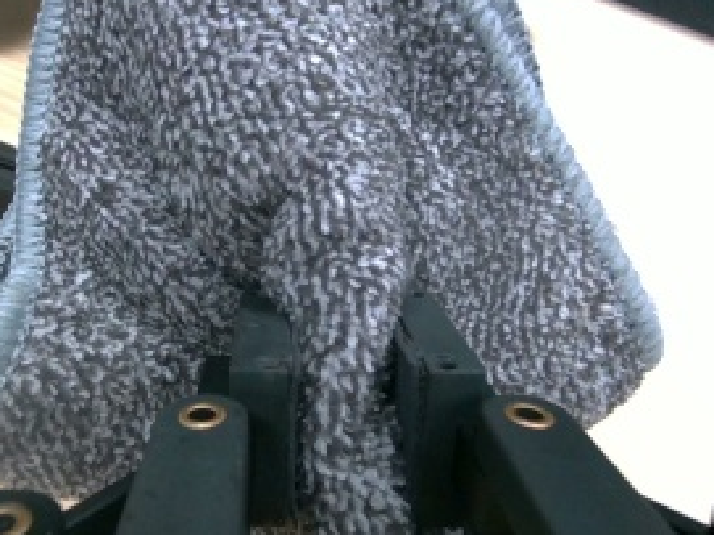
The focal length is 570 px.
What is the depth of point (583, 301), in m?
0.113
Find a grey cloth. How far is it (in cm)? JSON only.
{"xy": [296, 140], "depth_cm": 9.5}
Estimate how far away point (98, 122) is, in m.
0.102
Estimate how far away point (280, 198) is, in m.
0.096
